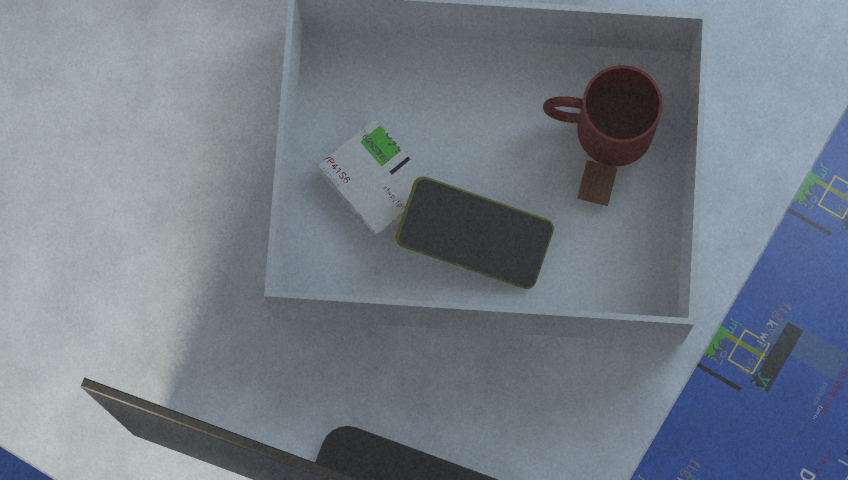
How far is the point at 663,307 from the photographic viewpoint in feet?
7.686

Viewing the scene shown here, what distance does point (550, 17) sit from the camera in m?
2.308

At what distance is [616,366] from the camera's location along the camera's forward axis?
2335 mm

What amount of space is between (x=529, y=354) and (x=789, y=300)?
88.2 centimetres

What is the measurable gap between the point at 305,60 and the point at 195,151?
5.61 inches

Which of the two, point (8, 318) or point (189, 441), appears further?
point (8, 318)

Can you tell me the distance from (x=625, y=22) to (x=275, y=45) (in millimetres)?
356

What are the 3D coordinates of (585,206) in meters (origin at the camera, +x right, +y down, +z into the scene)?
(0.159, -0.033, 2.364)

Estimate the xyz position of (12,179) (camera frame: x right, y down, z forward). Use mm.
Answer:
(-408, -60, 2378)

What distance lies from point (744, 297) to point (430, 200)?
0.933 m

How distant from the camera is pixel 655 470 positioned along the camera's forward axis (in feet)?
10.151

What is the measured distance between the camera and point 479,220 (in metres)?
2.322

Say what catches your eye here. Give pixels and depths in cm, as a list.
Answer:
- mug (613, 114): 237.8 cm
- phone (474, 232): 232.2 cm

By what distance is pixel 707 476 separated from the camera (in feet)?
10.144

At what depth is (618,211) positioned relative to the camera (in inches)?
93.00

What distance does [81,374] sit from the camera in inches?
92.08

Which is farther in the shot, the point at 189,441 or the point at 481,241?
the point at 481,241
